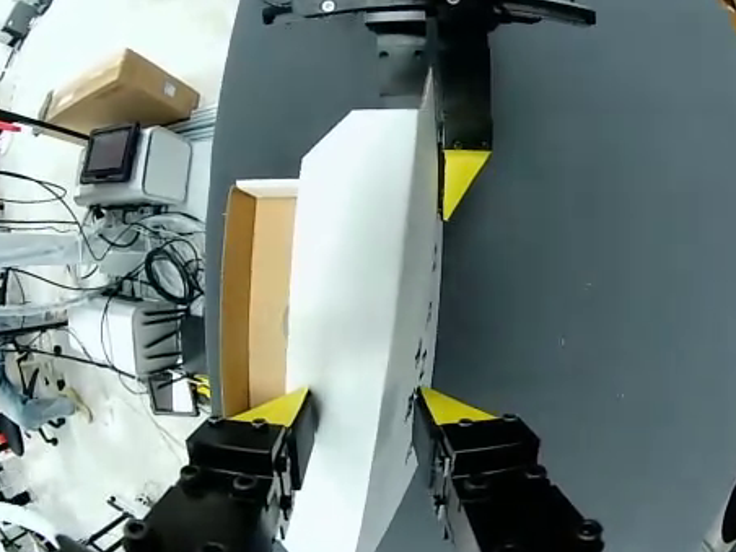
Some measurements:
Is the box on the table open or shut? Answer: The box is open, with its brown inside showing.
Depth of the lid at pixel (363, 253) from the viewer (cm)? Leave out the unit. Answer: 10.3
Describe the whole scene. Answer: A gripper with yellow-tipped black jaws is at a dark grey table, around a white panel of a box with a brown interior. Another black gripper part with a yellow tip is at the far end of the panel. To the left, beyond the table, are a cardboard box, grey equipment and many tangled cables on a pale floor.
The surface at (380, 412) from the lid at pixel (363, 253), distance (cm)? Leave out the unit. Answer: 5.3
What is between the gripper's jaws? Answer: A white box lid or panel
